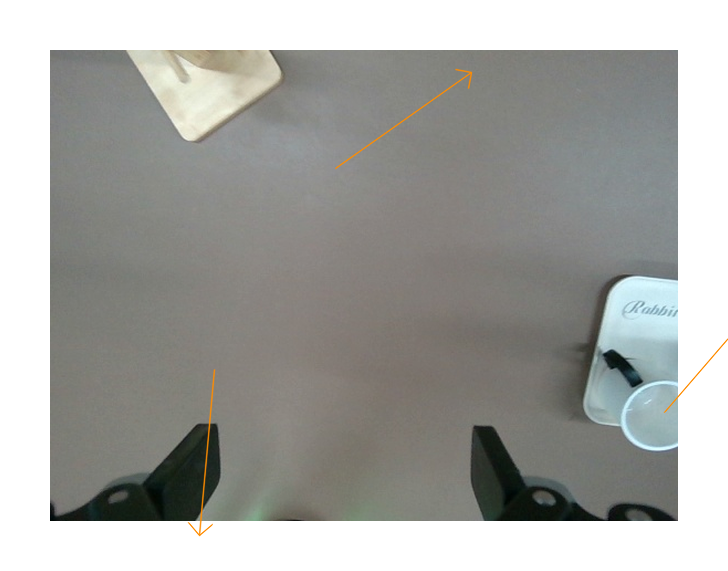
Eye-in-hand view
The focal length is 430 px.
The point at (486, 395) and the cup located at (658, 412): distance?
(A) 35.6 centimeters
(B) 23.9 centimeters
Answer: B
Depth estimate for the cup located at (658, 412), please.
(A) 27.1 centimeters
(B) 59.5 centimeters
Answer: B
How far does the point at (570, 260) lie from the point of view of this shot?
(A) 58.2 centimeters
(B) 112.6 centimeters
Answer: A
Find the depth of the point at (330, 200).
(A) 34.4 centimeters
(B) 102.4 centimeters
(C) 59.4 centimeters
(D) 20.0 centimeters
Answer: C
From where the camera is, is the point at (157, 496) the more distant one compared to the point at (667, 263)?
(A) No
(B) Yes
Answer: A
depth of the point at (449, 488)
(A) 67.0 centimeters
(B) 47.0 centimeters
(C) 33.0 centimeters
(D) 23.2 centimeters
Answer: A
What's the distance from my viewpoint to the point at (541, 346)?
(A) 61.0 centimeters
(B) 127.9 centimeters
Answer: A
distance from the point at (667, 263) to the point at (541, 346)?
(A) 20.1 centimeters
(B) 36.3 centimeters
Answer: A
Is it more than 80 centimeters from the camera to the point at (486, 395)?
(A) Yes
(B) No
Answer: B
